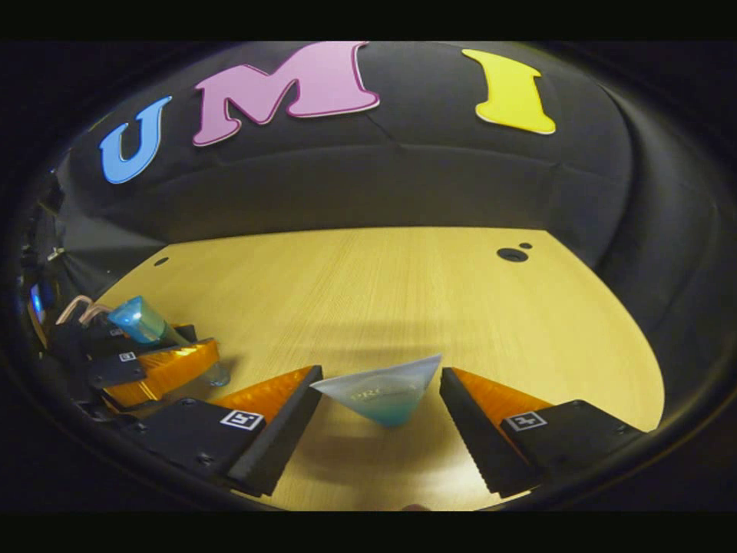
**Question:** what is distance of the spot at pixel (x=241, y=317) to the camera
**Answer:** 10.1 inches.

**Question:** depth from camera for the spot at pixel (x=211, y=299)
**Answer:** 11.8 inches.

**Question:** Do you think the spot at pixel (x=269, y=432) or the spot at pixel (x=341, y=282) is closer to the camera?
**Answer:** The spot at pixel (x=269, y=432).

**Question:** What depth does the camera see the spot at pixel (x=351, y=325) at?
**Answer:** 9.2 inches.

